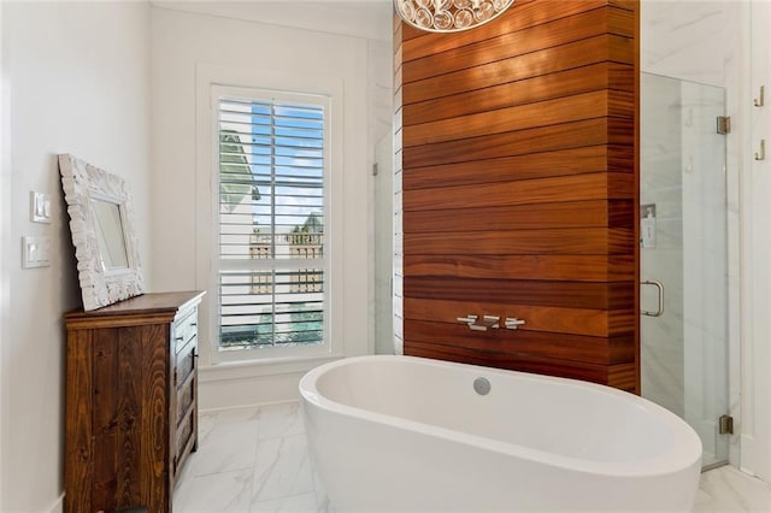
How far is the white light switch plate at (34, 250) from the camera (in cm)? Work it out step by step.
Endpoints: (36, 236), (36, 268)
True size ≈ 11.7 cm
Size in the image = 268 − 236 = 32 px
Focal length ≈ 390 px
Distance from the camera = focal length × true size ÷ size in the image = 390 × 11.7 ÷ 32 = 142.6 cm
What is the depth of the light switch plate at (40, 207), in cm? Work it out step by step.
Endpoints: (40, 192), (40, 223)
True size ≈ 11.6 cm
Size in the image = 223 − 192 = 31 px
Distance from the camera = focal length × true size ÷ size in the image = 390 × 11.6 ÷ 31 = 145.9 cm
